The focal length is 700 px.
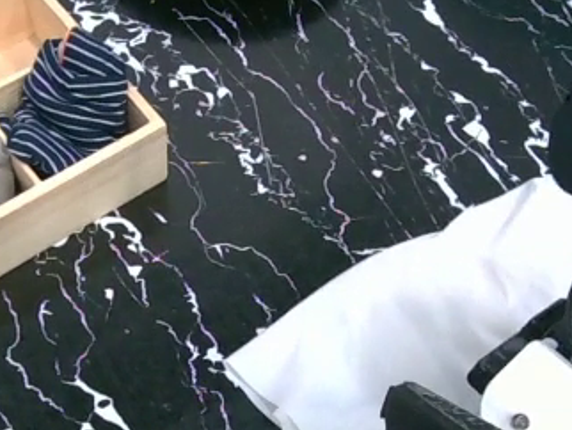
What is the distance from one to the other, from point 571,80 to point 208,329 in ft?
1.05

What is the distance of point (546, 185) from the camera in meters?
0.47

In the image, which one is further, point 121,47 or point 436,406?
point 121,47

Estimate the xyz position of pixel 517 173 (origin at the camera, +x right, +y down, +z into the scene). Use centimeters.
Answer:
(14.9, -2.5, 47.8)

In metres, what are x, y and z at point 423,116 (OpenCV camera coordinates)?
(0.091, -0.065, 0.494)

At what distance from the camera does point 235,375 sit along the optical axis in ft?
1.23

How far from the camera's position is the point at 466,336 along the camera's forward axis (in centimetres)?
40.8

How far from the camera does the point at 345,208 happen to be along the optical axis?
44.5 cm

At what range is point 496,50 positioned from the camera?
53.6 centimetres

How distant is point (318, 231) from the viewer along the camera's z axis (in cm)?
43.3

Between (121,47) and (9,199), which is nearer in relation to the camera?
(9,199)

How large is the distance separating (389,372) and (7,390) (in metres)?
0.21

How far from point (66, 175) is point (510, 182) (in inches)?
11.12

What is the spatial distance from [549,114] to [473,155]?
6.9 centimetres

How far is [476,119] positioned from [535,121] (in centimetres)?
4.0

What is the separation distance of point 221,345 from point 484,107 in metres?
0.25

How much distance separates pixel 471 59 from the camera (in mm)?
528

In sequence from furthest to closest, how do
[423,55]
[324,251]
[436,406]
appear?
[423,55]
[324,251]
[436,406]

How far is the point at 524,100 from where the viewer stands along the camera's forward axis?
514 millimetres

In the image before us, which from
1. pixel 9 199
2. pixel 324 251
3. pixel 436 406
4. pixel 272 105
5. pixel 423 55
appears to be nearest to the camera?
pixel 436 406

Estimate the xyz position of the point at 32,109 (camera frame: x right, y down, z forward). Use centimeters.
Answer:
(-14.6, -6.1, 39.3)

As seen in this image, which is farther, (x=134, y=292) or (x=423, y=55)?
(x=423, y=55)

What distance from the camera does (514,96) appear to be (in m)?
0.51
